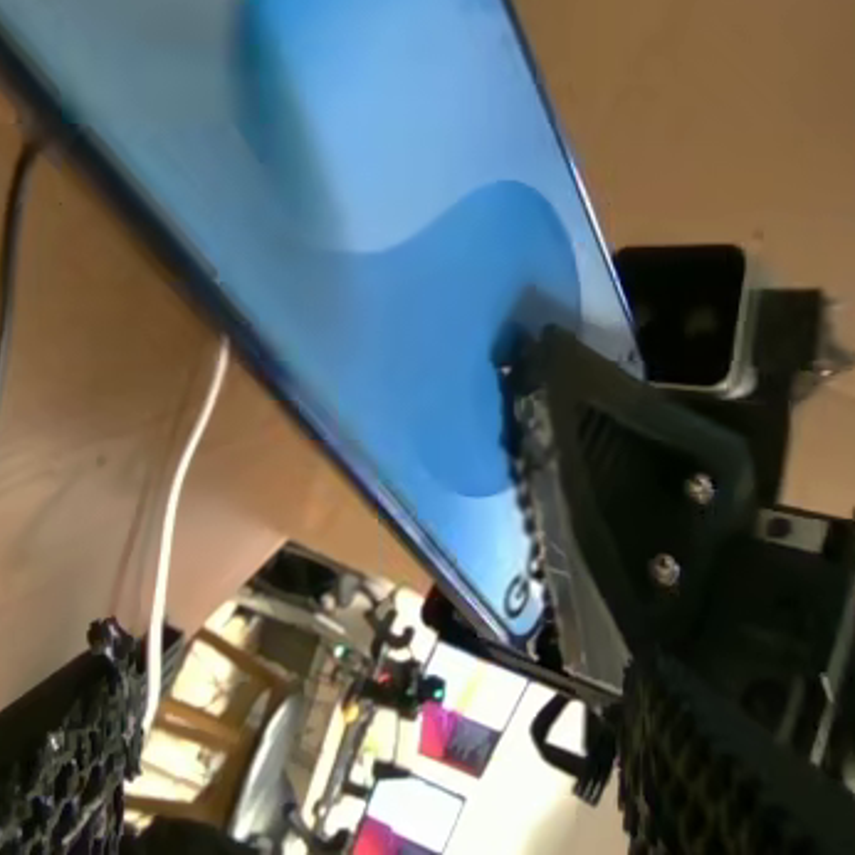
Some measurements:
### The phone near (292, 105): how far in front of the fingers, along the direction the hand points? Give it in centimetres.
around 3 centimetres

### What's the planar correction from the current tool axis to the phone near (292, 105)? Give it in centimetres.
left: 1 centimetre; up: 6 centimetres

